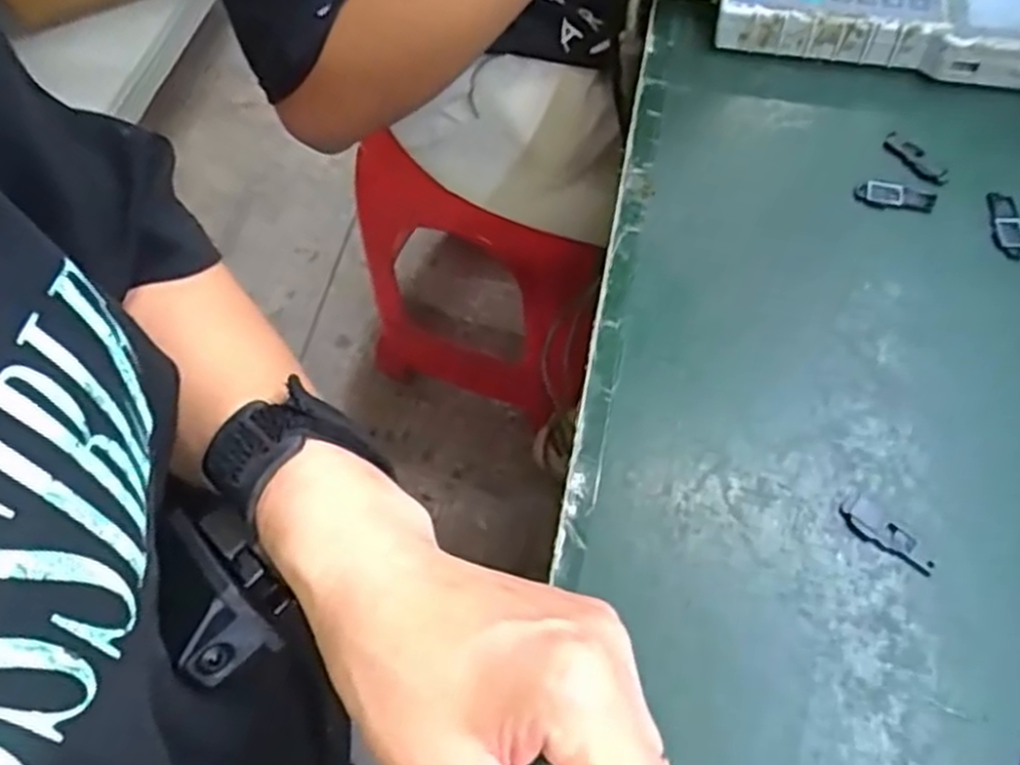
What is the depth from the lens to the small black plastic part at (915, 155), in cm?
41.4
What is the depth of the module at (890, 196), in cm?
40.4
